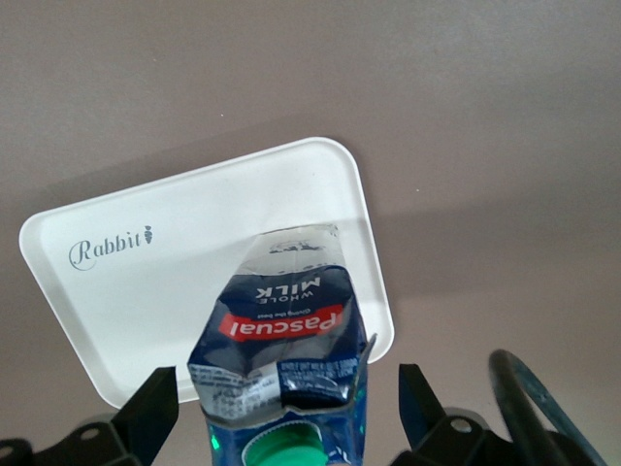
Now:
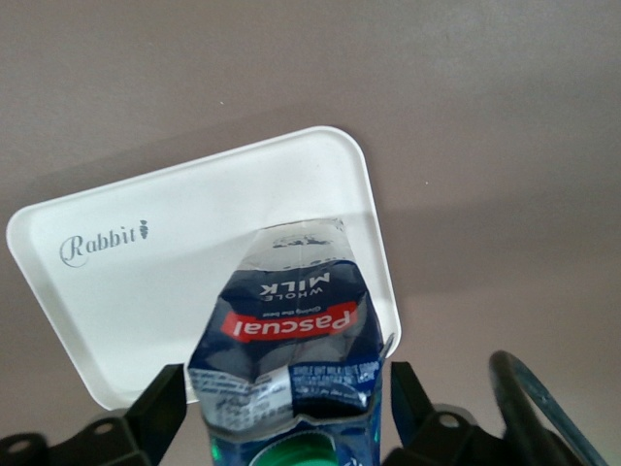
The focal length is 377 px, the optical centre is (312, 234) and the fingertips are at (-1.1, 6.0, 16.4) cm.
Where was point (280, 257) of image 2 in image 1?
[276, 262]
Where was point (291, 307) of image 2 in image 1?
[284, 309]
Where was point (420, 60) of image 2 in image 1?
[410, 74]
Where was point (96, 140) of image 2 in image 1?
[103, 150]
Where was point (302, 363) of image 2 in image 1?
[289, 360]
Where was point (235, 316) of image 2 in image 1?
[232, 317]
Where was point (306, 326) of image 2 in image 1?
[296, 327]
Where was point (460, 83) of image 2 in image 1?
[448, 95]
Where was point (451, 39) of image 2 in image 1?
[439, 54]
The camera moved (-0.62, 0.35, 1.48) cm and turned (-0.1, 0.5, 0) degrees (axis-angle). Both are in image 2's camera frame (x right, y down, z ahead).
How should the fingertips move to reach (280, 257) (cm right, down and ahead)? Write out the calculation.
Match in image 1: (276, 262)
Lens distortion: small
Without the rotation = (276, 262) rotated by (0.1, -0.5, 0) degrees = (273, 261)
Disparity in x = 273 − 280 = -7 px, too small to triangulate
Depth by eye ≈ 22.0 cm
Right of the camera = (x − centre x) × depth / focal length = (280 − 312) × 22.0 / 377 = -1.9 cm
Down from the camera = (y − centre y) × depth / focal length = (257 − 234) × 22.0 / 377 = 1.3 cm
Offset = (right, down, depth) − fingertips = (-1.9, 1.3, 22.0) − (-1.1, 6.0, 16.4) = (-0.8, -4.7, 5.6) cm
Between the fingers? no
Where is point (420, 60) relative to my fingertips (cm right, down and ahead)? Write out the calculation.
Match in image 1: (410, 74)
Lens distortion: small
Without the rotation = (410, 74) rotated by (0.1, -0.5, 0) degrees = (407, 74)
Disparity in y = 74 − 60 = 14 px
Pixels from centre = 74 − 234 = -160 px
Depth = (focal length × move down − pixels from centre × move ahead) / disparity = (377 × 0.35 − (-160) × 1.48) / 14 = (131.95 − (-236.8)) / 14 = 368.75 / 14 = 26.3 cm
Right of the camera = (x − centre x) × depth / focal length = (420 − 312) × 26.3 / 377 = 7.5 cm
Down from the camera = (y − centre y) × depth / focal length = (60 − 234) × 26.3 / 377 = -12.1 cm
Offset = (right, down, depth) − fingertips = (7.5, -12.1, 26.3) − (-1.1, 6.0, 16.4) = (8.6, -18.1, 9.9) cm
Between the fingers? no
